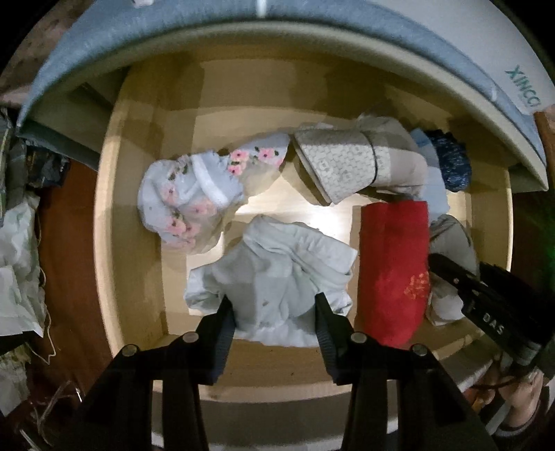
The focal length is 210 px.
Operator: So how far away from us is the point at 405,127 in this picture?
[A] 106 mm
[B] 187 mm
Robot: [B]
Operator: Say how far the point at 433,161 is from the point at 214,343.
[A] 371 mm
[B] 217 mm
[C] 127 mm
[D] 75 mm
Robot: [B]
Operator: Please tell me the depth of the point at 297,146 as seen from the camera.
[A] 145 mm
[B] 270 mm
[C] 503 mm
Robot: [A]
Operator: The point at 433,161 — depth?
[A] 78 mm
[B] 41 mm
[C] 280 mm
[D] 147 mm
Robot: [D]
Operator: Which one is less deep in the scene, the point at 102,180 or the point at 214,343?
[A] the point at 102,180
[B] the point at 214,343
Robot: [B]
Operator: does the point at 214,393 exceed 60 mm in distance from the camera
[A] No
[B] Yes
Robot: [B]
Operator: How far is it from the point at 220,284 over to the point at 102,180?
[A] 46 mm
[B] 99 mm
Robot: [B]
